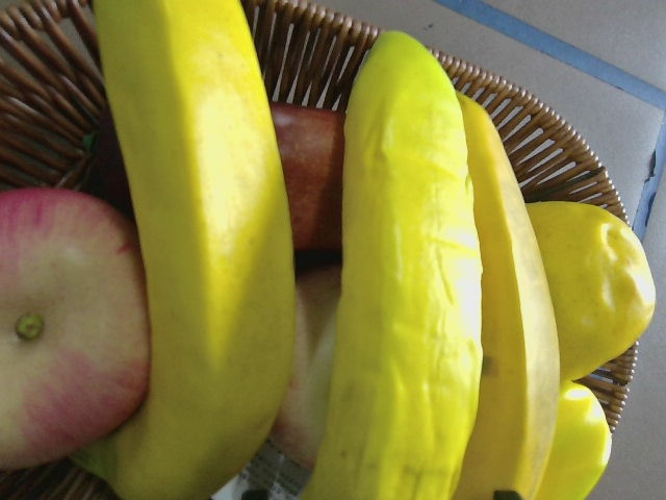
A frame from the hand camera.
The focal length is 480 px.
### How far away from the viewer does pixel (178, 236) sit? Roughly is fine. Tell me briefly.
Measured from the camera, pixel (178, 236) is 11 centimeters away.

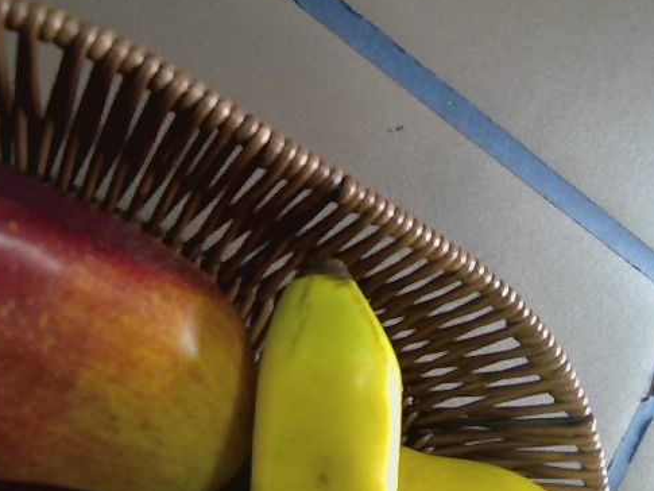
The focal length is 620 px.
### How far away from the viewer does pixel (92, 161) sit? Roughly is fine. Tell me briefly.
Measured from the camera, pixel (92, 161) is 15 centimeters away.

